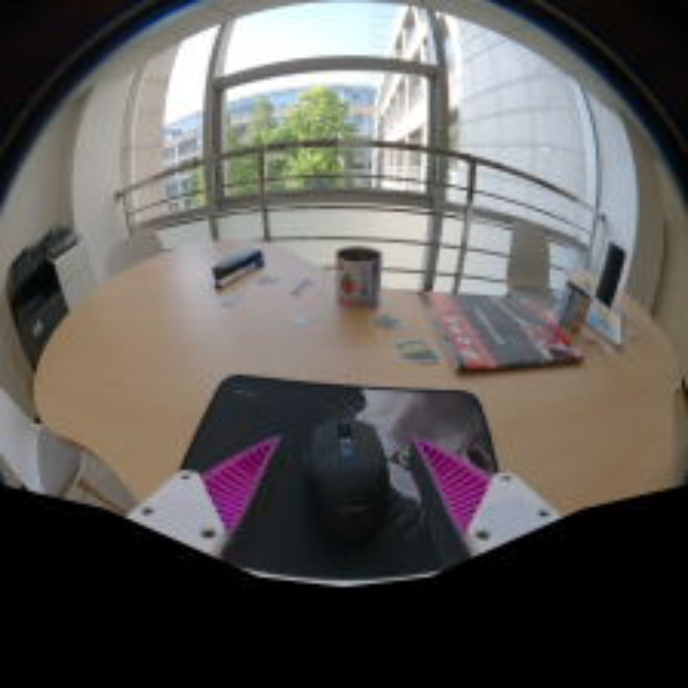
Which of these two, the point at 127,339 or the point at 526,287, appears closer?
the point at 127,339

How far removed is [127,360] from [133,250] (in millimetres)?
1052

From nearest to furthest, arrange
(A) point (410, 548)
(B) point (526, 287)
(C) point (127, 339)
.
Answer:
1. (A) point (410, 548)
2. (C) point (127, 339)
3. (B) point (526, 287)

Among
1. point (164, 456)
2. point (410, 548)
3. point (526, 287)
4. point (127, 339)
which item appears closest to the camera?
point (410, 548)

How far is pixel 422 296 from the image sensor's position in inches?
18.29

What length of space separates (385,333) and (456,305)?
160 millimetres

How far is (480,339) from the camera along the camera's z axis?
0.362 metres

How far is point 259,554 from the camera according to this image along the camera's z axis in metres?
0.148

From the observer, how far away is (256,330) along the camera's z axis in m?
0.384

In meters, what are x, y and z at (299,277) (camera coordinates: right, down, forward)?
(-0.091, -0.132, 0.531)

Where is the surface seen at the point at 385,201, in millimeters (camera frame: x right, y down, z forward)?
(263, -910, 1541)

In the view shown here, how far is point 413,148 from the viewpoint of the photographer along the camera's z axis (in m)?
1.248

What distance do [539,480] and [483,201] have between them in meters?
1.833

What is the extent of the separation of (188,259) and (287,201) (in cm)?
110.1

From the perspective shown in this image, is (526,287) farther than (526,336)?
Yes

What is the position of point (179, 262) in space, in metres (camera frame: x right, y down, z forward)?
(-0.491, -0.240, 0.665)

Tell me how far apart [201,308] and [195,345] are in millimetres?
116

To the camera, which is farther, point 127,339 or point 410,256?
point 410,256

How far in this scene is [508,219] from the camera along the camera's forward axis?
1494mm

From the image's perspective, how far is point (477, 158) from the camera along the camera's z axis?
119.7 centimetres

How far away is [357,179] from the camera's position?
1.464 m

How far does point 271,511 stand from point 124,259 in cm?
137.0

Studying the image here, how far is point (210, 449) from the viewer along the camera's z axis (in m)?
0.221
